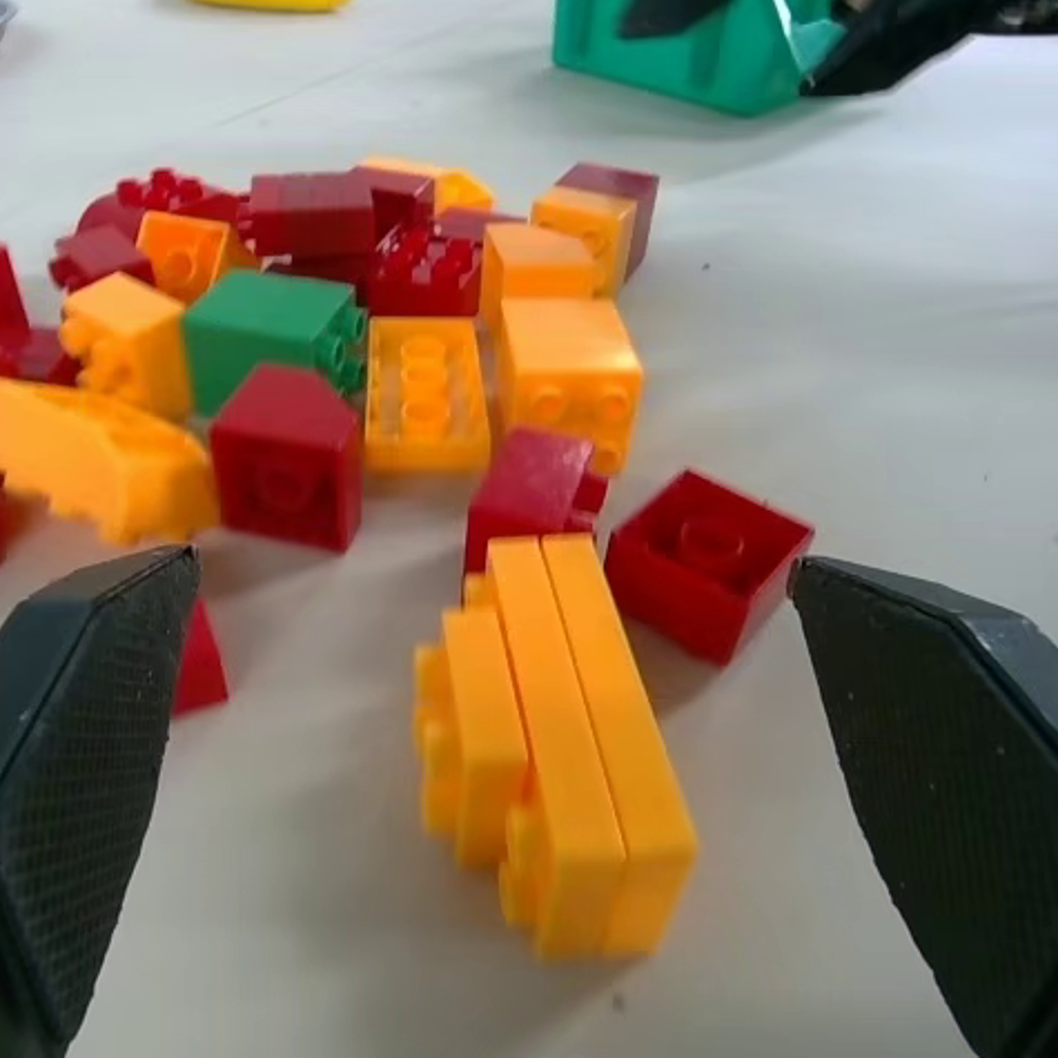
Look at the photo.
Seen from in front of a backlit sign showing this photo, does the yellow brick located at (x=426, y=413) appear to the left or right of the green block located at (x=252, y=317)?
Answer:
right
From the camera's view, which side of the green block located at (x=252, y=317) should I push, right or left, to slide it toward the yellow brick located at (x=426, y=413)?
Answer:
left
